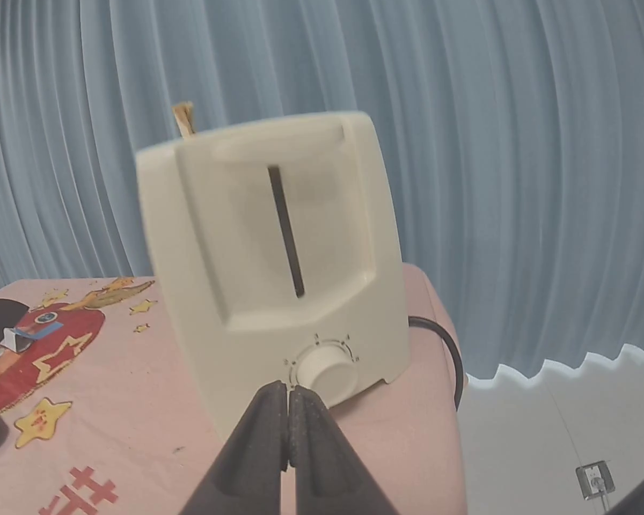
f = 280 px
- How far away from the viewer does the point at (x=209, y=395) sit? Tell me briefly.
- The distance between the lens and the point at (x=209, y=395) is 0.123 m.
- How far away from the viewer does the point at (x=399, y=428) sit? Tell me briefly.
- The distance between the lens and the point at (x=399, y=428) is 0.137 m.
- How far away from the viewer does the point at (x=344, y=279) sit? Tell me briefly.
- The distance between the lens and the point at (x=344, y=279) is 0.132 m.
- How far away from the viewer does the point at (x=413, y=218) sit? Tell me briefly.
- The distance between the lens and the point at (x=413, y=218) is 0.828 m.
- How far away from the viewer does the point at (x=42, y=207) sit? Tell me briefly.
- The distance between the lens and the point at (x=42, y=207) is 1.143 m.
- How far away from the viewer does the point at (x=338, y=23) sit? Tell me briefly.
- The distance between the lens and the point at (x=338, y=23) is 0.601 m.
